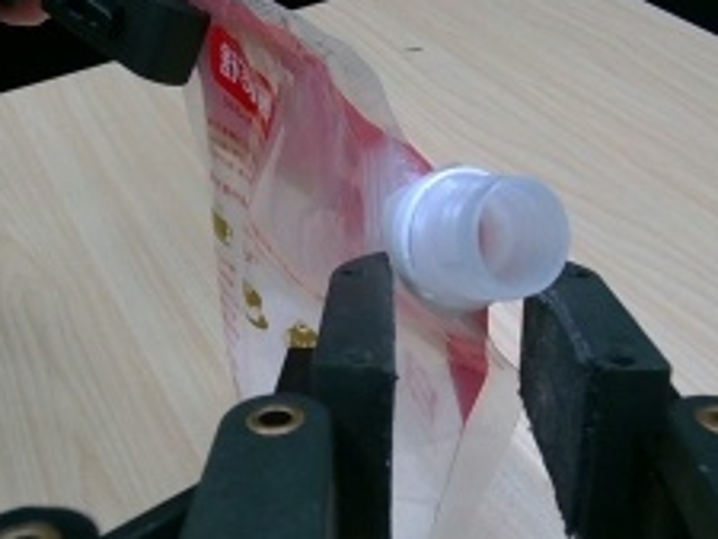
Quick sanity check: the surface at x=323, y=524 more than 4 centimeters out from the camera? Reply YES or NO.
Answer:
YES
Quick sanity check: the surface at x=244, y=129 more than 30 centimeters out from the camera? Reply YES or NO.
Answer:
NO
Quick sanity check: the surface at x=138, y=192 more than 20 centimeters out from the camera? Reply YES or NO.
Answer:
YES
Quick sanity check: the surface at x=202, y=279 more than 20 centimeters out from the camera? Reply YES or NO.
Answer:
YES
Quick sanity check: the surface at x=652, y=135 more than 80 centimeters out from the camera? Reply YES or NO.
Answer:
NO
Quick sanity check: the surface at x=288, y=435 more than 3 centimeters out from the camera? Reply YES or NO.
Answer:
YES
